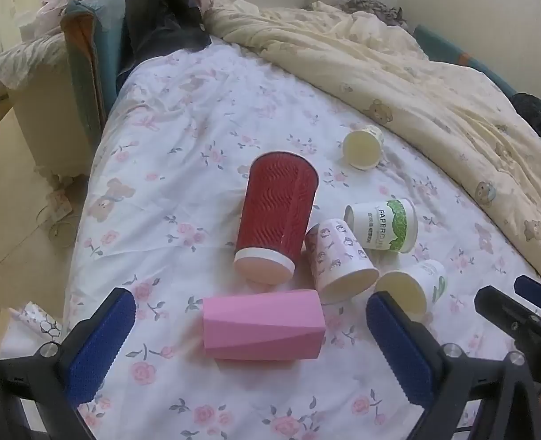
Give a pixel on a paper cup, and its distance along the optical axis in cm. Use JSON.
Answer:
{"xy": [412, 288], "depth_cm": 24.4}

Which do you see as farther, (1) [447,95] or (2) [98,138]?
(1) [447,95]

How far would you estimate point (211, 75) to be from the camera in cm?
53.1

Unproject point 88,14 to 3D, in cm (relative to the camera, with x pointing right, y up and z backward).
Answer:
(-28.1, 32.7, -26.5)

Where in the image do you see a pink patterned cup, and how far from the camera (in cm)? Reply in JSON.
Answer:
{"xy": [339, 259], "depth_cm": 25.1}

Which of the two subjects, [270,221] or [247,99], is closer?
[270,221]

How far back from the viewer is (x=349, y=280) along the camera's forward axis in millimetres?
251

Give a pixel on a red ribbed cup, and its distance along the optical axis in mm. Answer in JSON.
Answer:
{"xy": [277, 217], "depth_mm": 261}

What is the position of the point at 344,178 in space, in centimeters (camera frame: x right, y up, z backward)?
(12.0, 6.7, -42.7)

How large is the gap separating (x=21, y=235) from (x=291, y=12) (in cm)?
149.0

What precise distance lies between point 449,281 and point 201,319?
0.34 meters

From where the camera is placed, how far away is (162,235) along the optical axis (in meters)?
0.28

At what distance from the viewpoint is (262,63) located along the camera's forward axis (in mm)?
663

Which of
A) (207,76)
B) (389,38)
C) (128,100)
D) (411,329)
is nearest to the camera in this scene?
(411,329)

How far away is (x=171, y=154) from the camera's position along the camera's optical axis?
35.4 cm

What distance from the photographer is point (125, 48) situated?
41.6 centimetres

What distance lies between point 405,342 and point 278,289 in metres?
0.21

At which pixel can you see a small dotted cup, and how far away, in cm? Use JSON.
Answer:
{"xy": [364, 146], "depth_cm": 42.6}

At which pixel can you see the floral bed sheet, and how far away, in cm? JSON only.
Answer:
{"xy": [240, 417], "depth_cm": 18.6}

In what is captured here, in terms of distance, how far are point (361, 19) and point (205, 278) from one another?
133.6 centimetres

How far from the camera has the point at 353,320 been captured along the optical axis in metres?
0.28

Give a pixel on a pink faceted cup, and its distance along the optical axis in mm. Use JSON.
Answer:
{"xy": [264, 331], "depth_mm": 198}

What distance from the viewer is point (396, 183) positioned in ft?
1.47
